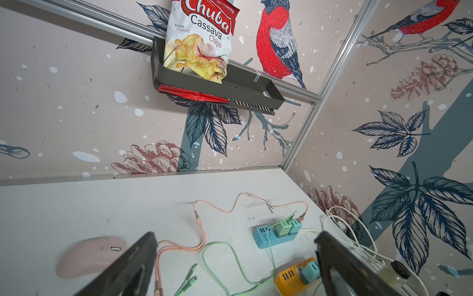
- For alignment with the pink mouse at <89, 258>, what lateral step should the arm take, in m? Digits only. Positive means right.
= -0.284
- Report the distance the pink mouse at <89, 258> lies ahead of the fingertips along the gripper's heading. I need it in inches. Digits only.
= 5.2
